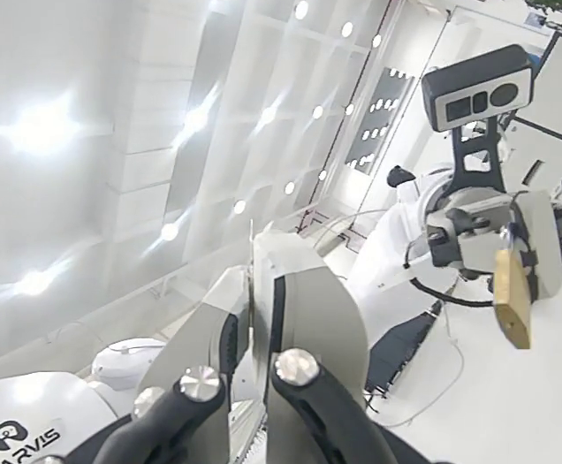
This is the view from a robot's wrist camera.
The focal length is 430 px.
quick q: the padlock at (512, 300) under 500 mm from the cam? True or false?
true

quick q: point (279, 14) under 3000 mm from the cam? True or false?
false

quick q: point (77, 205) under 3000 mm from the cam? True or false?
false

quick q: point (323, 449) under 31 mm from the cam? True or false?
false

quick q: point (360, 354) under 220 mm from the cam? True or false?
true

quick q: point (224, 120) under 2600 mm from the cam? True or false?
false

